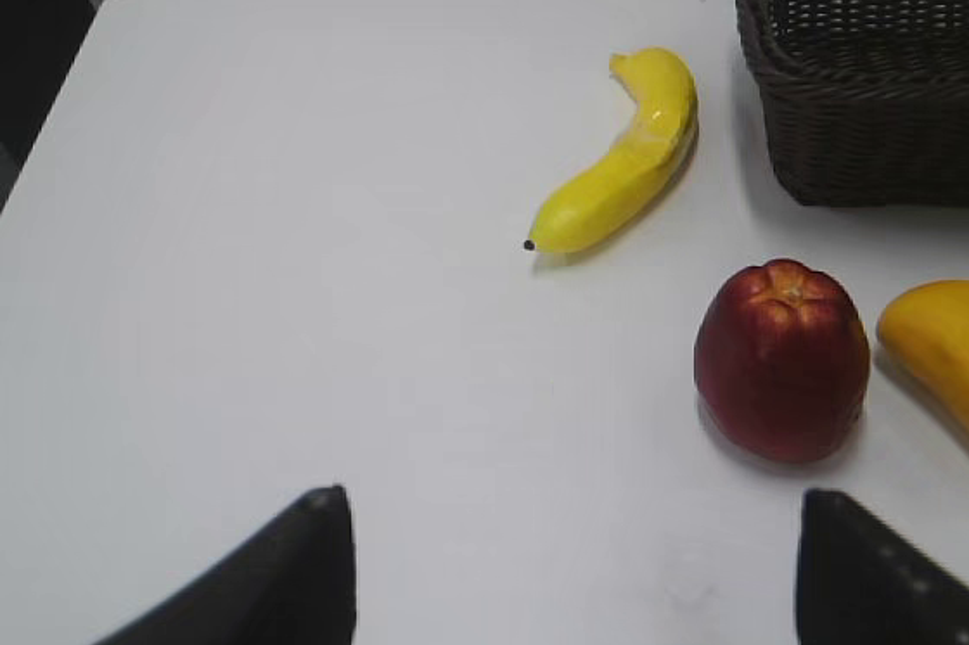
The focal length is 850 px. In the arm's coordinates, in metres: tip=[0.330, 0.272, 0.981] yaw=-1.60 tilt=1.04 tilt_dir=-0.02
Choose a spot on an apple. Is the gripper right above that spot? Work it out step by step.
Apple: pixel (782, 360)
Going straight down, the gripper lands: below the image
Offset right in the image ≈ 0.081 m
Offset up in the image ≈ 0.138 m
Image right, in the arm's axes = (cos(yaw), sin(yaw)) = (cos(-1.60), sin(-1.60)) = (-0.029, -1.000)
Image up, in the arm's axes = (-sin(yaw), cos(yaw)) = (1.000, -0.029)
Move = offset right × image right + offset up × image up = 0.081 × (-0.029, -1.000) + 0.138 × (1.000, -0.029) = (0.136, -0.085) m
Goal = tip + move = (0.330, 0.272) + (0.136, -0.085) = (0.466, 0.187) m
Distance to move = √(0.136² + (-0.085)²) = 0.160 m
Lined up (within 0.02 m)? 0.160 ≥ 0.02, so no
